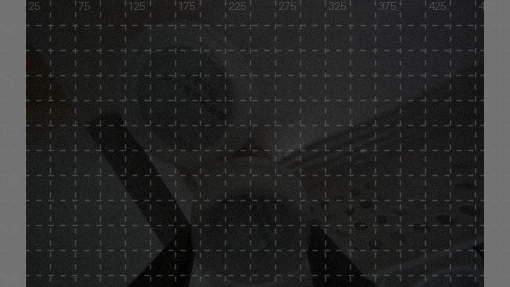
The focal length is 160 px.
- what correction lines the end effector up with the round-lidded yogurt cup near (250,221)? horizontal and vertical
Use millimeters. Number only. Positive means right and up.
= [-1, +14]
